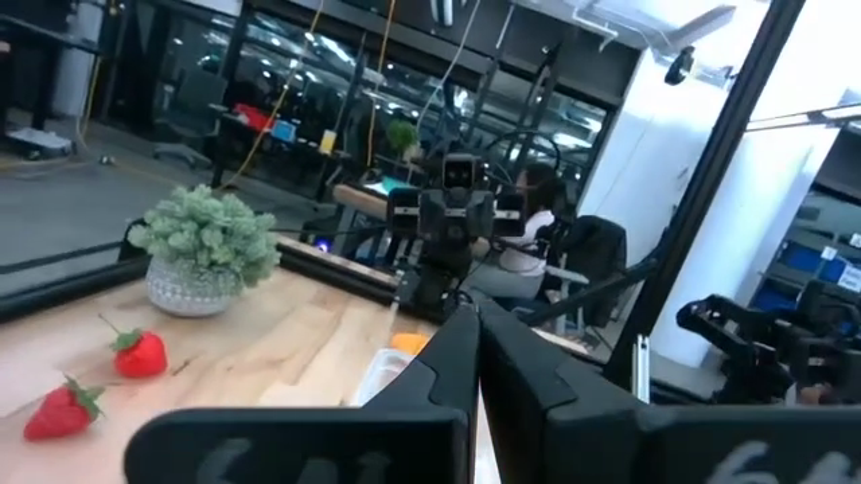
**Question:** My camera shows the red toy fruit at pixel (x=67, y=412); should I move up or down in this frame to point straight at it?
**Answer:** down

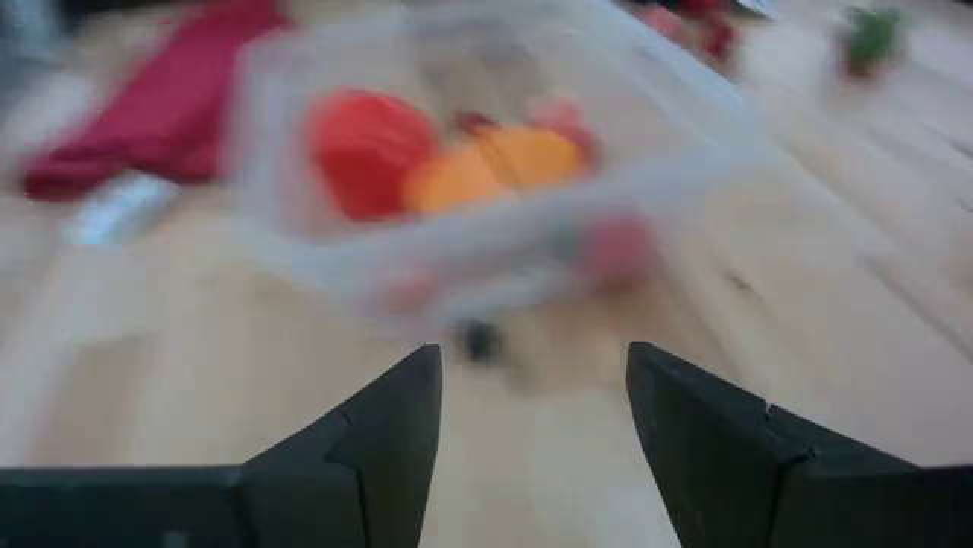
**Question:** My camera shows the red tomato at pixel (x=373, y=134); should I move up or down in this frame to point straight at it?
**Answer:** up

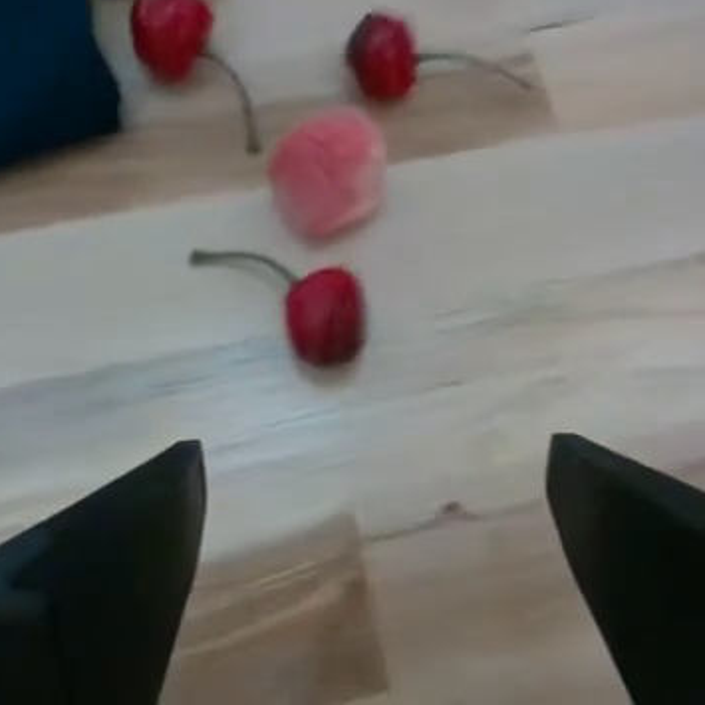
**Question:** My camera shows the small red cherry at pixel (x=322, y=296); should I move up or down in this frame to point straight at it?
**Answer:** up

